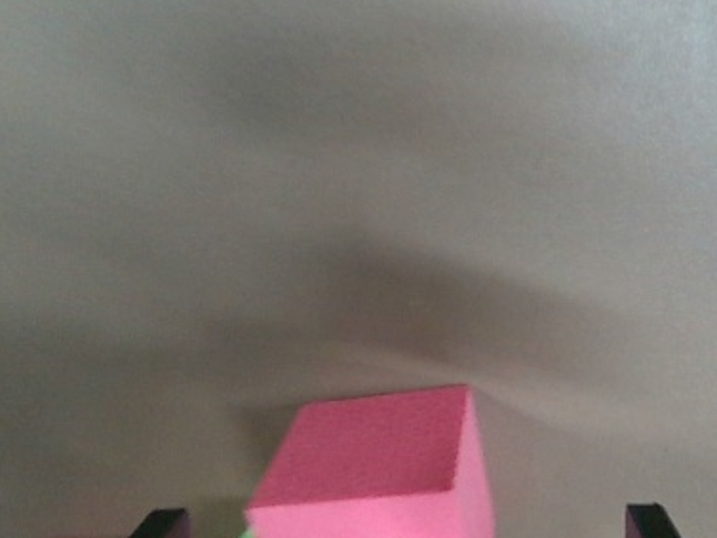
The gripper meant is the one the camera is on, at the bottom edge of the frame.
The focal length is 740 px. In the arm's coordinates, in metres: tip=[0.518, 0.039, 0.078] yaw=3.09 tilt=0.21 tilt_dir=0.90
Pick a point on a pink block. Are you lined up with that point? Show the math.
Pink block: pixel (371, 504)
Going straight down, the gripper lands at: (454, 358)
Offset right in the picture ≈ -0.016 m
Offset up in the picture ≈ -0.017 m
Picture right, in the arm's axes = (cos(yaw), sin(yaw)) = (cos(3.09), sin(3.09)) = (-0.999, 0.052)
Picture up, in the arm's axes = (-sin(yaw), cos(yaw)) = (-0.052, -0.999)
Move = offset right * picture right + offset up * picture up = -0.016 * (-0.999, 0.052) + (-0.017) * (-0.052, -0.999) = (0.017, 0.016) m
New position = tip + move = (0.518, 0.039) + (0.017, 0.016) = (0.535, 0.055) m
Length of the move = sqrt(0.017^2 + 0.016^2) = 0.023 m
Lined up (within 0.02 m)? 0.023 >= 0.02, so no
